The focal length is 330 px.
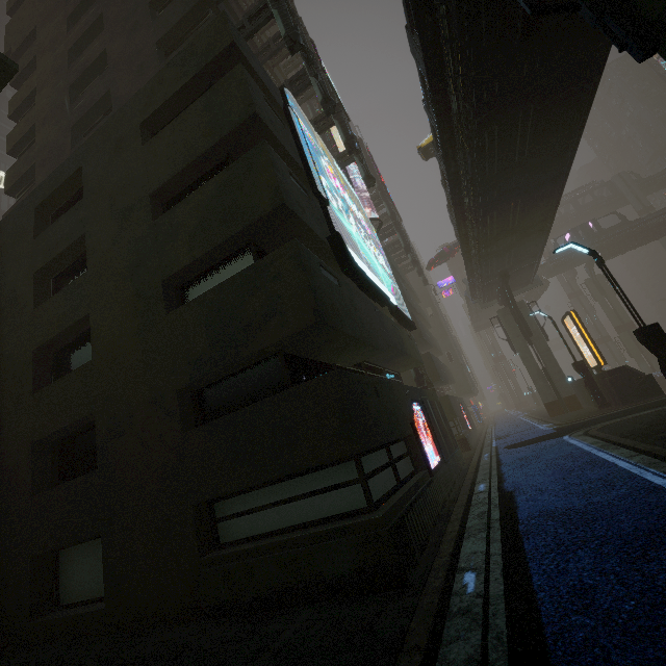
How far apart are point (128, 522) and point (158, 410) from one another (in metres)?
2.58

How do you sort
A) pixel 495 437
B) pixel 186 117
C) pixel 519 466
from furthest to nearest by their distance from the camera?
pixel 495 437 > pixel 519 466 > pixel 186 117

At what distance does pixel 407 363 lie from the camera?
1582cm

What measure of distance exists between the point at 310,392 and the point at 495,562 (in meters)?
3.89

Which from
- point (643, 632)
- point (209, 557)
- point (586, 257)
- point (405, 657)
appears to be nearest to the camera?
point (643, 632)

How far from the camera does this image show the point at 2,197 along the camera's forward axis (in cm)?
4506

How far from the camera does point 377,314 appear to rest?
11.6 m

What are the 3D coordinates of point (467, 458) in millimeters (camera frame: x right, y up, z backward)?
(6861, -6384, -16953)

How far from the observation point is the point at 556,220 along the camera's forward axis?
6431 cm

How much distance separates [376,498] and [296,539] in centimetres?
159

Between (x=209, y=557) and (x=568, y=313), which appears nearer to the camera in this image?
(x=209, y=557)

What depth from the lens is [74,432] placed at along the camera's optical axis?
993cm

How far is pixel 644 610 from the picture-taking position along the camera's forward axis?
3104 mm

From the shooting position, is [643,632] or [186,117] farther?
[186,117]

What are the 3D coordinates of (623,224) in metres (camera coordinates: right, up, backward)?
(38.81, 14.51, -44.44)

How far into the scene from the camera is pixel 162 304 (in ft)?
28.1

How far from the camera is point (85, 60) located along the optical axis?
16.8 metres

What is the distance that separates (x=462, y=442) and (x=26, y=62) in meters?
35.5

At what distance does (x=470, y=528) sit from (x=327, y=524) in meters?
3.13

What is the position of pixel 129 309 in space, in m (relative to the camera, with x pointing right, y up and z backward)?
(-5.57, 0.64, -9.12)

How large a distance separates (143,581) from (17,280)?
1174cm

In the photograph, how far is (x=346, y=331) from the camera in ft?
25.0

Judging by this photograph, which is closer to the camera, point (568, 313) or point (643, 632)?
point (643, 632)
